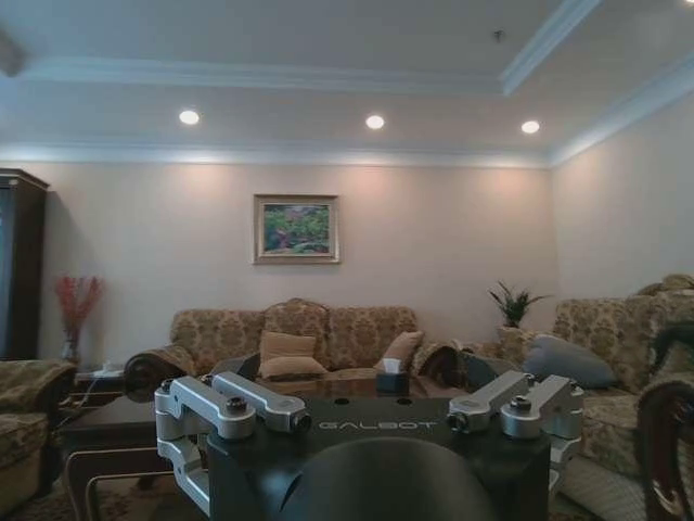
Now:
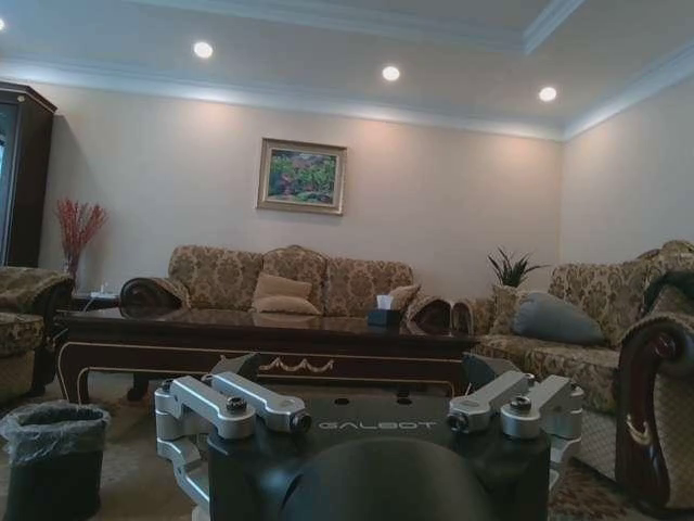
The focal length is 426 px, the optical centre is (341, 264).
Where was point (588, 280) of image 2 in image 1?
[592, 317]
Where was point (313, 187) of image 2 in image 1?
[308, 238]
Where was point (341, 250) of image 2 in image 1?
[341, 298]
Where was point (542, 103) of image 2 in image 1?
[526, 135]
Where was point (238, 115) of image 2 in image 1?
[228, 174]
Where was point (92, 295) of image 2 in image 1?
[96, 375]
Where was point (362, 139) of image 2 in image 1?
[353, 186]
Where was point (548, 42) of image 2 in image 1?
[525, 83]
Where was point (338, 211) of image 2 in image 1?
[335, 259]
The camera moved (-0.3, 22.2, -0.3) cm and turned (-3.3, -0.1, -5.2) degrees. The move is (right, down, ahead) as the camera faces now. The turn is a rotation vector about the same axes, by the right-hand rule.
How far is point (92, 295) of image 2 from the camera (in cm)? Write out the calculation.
Same point in image 1: (96, 375)
Lens distortion: small
Without the rotation = (96, 375) rotated by (3.3, 0.1, 5.2) degrees = (92, 327)
Parallax in y = 327 - 295 = 32 px
Pixels from centre = 327 - 264 = 63 px
Depth = (focal length · move down - pixels from centre · move ahead) / parallax = (426 · 22.2 - 63 · (-0.3)) / 32 = (9457.2 - (-18.9)) / 32 = 9476.1 / 32 = 296.1 cm
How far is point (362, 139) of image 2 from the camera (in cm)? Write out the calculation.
Same point in image 1: (353, 186)
Lens distortion: small
Without the rotation = (353, 186) rotated by (3.3, 0.1, 5.2) degrees = (362, 162)
Parallax in y = 162 - 139 = 23 px
Pixels from centre = 162 - 264 = -102 px
Depth = (focal length · move down - pixels from centre · move ahead) / parallax = (426 · 22.2 - (-102) · (-0.3)) / 23 = (9457.2 - 30.6) / 23 = 9426.6 / 23 = 409.9 cm
